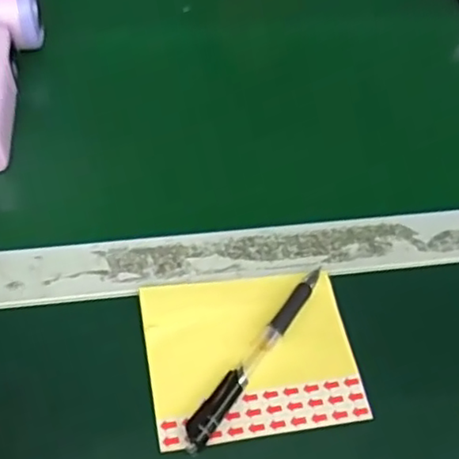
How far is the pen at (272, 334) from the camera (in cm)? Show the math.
Opposite edges: (319, 267), (188, 450)
True size parallel to the image plane: about 13.3 cm
Size in the image = sqrt((319 - 188)^2 + (450 - 267)^2) = 225 px
Focal length: about 630 px
Distance from the camera = focal length * true size / size in the image = 630 * 13.3 / 225 = 37.2 cm
